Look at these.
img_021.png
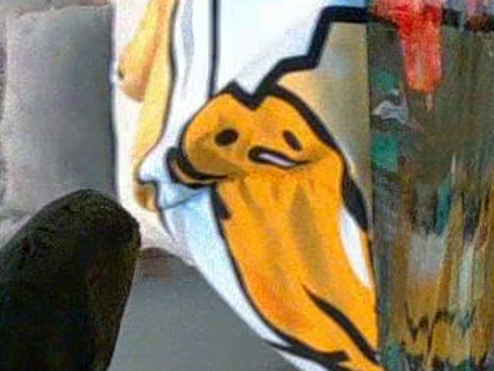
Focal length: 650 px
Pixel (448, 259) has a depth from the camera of 0.117 m.
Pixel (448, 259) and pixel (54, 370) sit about 0.073 m from each other.
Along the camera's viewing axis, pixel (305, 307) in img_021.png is 0.289 m out.
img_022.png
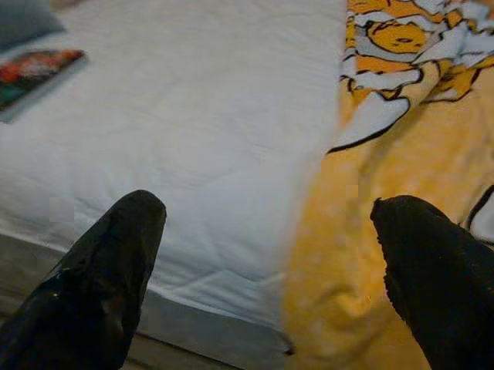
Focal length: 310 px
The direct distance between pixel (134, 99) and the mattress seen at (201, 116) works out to 0.118 m.
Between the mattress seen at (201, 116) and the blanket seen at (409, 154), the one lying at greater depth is the mattress.
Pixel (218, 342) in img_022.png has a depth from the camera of 0.416 m.
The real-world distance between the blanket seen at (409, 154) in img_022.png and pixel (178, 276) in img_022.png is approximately 0.274 m.
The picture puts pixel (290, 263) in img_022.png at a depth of 0.283 m.
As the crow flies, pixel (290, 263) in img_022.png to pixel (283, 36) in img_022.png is 0.477 m.
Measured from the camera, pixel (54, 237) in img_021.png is 0.085 m away.
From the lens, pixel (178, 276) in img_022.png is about 0.342 m away.
